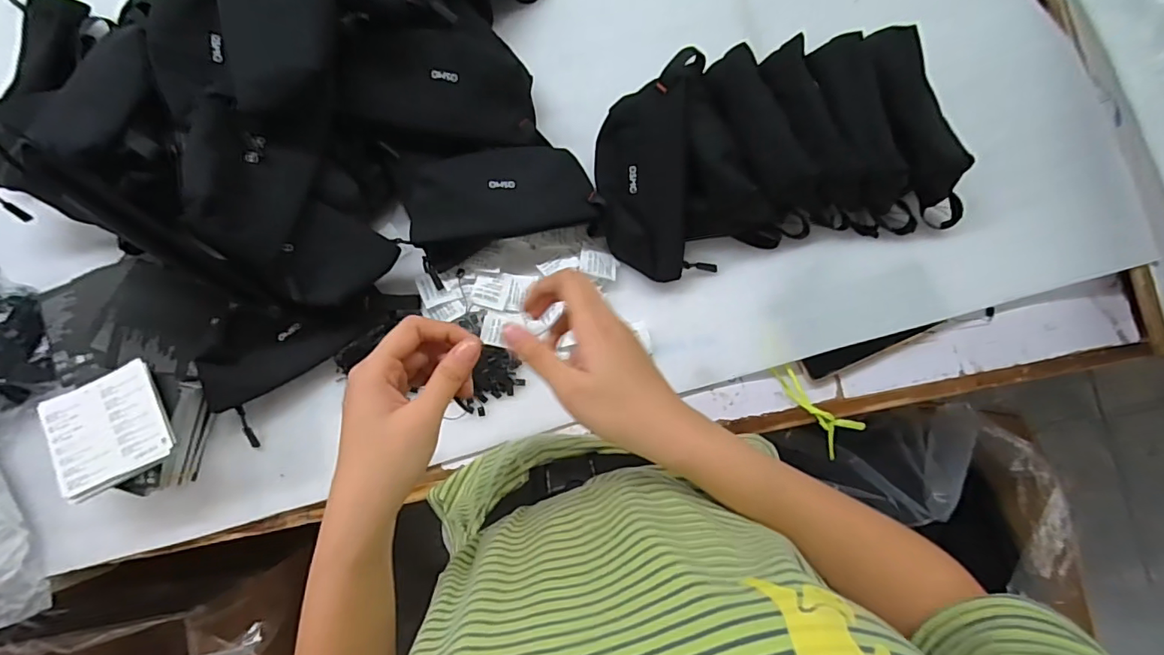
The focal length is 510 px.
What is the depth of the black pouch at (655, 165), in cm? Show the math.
Edge pixels: (684, 47), (659, 282)
Physical size ≈ 24.0 cm
Size in pixels = sqrt((684 - 659)^2 + (282 - 47)^2) = 236 px
Distance = focal length * physical size / size in pixels = 510 * 24.0 / 236 = 51.9 cm
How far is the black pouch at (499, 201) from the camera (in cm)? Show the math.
Edge pixels: (405, 209), (589, 179)
Physical size ≈ 19.2 cm
Size in pixels = sqrt((589 - 405)^2 + (209 - 179)^2) = 186 px
Distance = focal length * physical size / size in pixels = 510 * 19.2 / 186 = 52.6 cm
